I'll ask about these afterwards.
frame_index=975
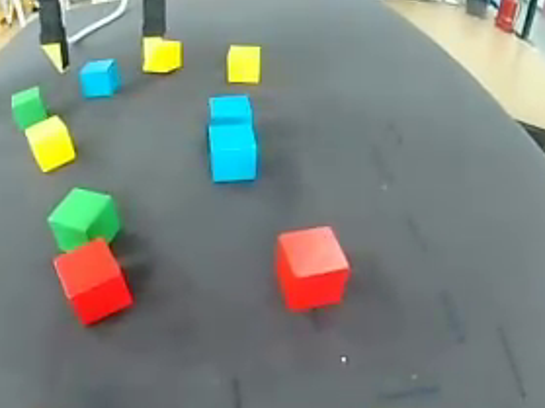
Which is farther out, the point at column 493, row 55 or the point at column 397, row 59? point at column 493, row 55
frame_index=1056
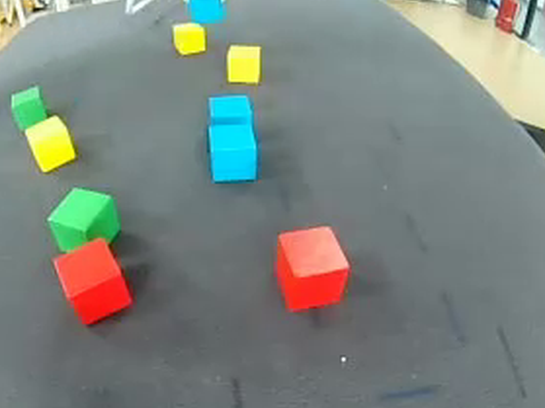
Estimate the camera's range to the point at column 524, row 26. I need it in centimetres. 351
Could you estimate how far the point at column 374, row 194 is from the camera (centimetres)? 29
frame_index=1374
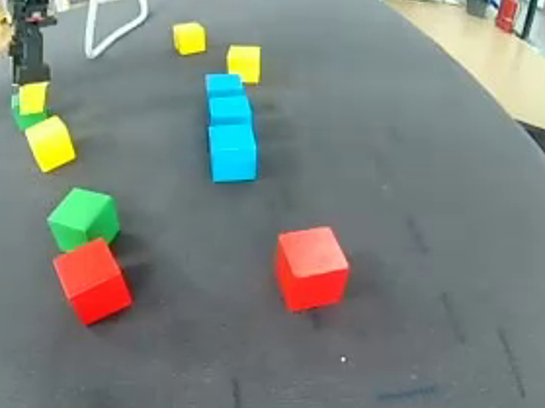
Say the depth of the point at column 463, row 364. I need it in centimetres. 20
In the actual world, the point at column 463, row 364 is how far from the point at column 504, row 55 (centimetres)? 364
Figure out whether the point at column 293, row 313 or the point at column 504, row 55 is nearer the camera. point at column 293, row 313
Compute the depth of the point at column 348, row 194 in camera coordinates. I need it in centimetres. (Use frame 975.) 29
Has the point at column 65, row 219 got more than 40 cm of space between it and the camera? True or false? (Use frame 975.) False
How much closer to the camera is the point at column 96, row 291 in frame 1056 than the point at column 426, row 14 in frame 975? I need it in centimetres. 323
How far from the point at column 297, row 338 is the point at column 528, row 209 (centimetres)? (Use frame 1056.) 24
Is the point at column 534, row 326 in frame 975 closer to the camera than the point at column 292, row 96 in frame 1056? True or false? True
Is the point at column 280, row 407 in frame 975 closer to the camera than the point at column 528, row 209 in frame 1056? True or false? True
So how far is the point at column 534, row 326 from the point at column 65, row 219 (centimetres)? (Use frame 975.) 30
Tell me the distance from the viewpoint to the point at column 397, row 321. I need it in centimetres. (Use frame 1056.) 22
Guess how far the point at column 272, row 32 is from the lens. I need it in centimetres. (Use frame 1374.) 53
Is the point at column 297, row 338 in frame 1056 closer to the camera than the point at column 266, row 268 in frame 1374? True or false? True
